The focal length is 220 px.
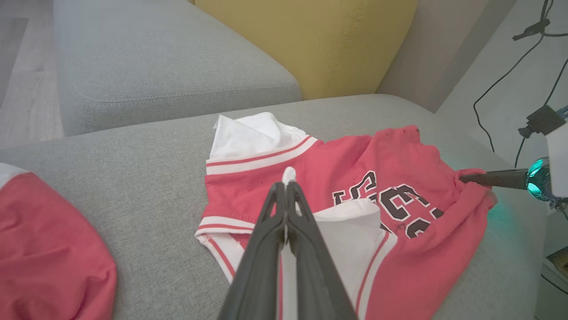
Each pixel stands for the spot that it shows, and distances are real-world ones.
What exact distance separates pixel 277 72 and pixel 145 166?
0.483 metres

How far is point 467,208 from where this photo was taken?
26.2 centimetres

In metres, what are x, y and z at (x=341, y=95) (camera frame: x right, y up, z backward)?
(0.185, 0.241, -0.700)

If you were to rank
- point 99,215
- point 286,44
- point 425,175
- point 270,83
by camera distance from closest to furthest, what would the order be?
1. point 99,215
2. point 425,175
3. point 270,83
4. point 286,44

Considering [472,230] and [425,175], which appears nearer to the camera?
[472,230]

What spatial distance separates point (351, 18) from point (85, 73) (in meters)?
0.597

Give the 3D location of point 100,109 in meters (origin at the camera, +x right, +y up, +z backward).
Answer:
(-0.318, 0.105, -0.365)

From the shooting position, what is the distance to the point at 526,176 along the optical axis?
25.4 centimetres

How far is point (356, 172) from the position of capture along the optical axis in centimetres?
27.6

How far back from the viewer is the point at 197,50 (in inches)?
20.93

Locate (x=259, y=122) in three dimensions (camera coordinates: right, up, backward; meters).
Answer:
(-0.032, 0.063, -0.288)

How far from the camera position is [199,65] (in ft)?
1.611

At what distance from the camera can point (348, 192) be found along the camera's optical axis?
255mm

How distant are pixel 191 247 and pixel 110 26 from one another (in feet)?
2.209

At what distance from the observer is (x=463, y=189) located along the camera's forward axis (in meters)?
0.300

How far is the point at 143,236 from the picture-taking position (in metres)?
0.177

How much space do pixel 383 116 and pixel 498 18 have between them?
1.970 feet

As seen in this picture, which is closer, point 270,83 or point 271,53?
point 270,83

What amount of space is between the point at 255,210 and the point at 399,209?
0.171 meters

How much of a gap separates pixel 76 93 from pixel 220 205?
0.389m

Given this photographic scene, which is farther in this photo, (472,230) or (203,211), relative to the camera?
(472,230)

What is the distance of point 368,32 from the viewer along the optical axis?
22.35 inches

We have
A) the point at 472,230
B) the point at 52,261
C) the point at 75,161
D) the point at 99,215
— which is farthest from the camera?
the point at 472,230
